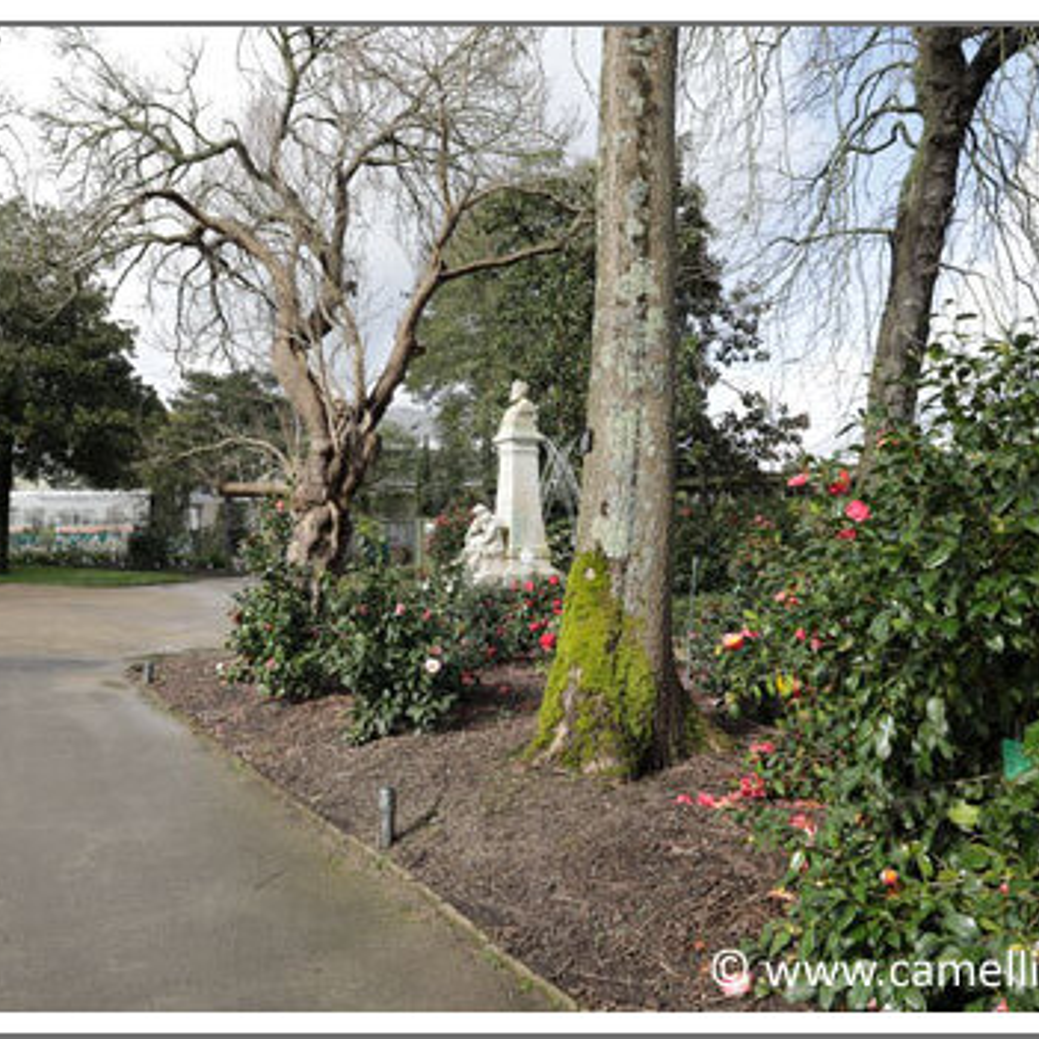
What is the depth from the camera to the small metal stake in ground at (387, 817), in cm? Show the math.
Edge pixels: (387, 786), (387, 848)
Actual size across the view ~ 27.0 cm
Apparent size = 848 - 786 = 62 px
Focal length ~ 950 px
Depth = focal length * actual size / apparent size = 950 * 27.0 / 62 = 413.7 cm
